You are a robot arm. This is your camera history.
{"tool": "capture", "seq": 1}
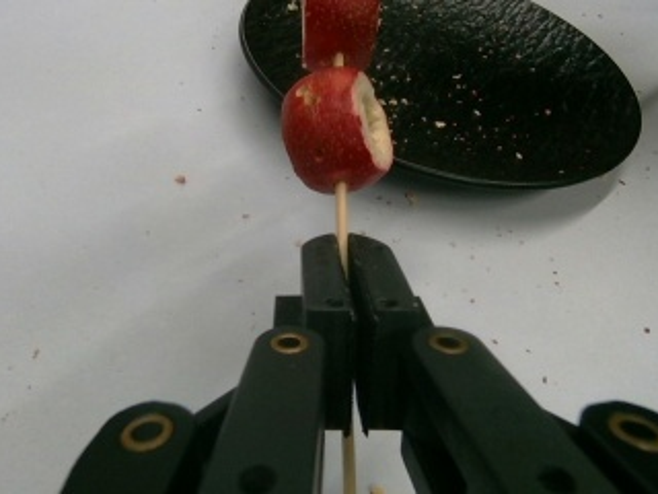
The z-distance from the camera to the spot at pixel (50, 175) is 17 centimetres.
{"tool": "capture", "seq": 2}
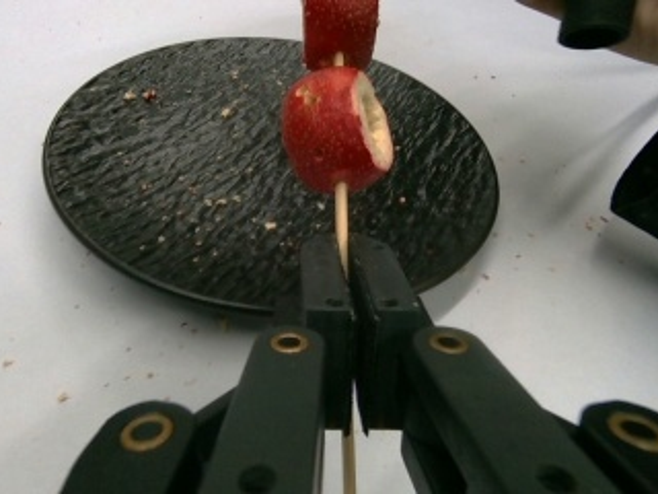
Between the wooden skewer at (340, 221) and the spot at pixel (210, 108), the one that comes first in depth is the wooden skewer at (340, 221).
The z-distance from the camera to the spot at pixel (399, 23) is 39 centimetres.
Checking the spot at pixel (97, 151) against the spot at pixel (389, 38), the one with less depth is the spot at pixel (97, 151).
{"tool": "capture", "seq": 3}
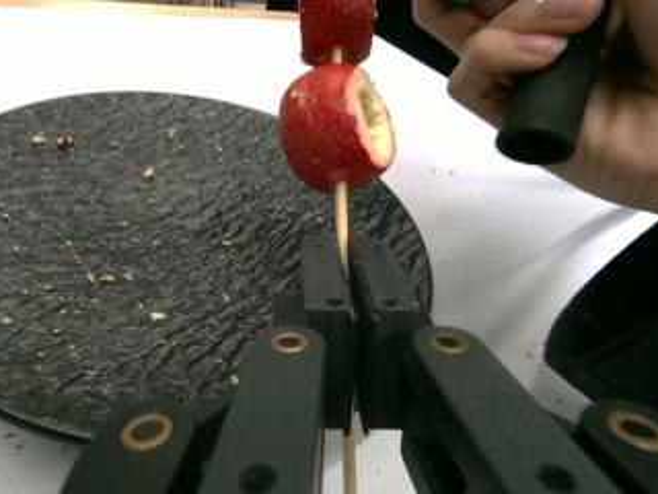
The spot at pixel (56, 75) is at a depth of 27 centimetres.
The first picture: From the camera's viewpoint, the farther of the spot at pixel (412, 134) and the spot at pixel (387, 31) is the spot at pixel (387, 31).
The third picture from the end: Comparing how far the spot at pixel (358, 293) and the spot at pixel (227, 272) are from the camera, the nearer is the spot at pixel (358, 293).
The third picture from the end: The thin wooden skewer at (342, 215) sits 11 centimetres from the camera.
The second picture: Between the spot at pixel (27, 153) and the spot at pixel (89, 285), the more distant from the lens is the spot at pixel (27, 153).
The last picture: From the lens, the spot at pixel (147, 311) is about 15 centimetres away.
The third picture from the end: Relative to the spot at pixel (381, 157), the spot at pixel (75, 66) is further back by 11 centimetres.
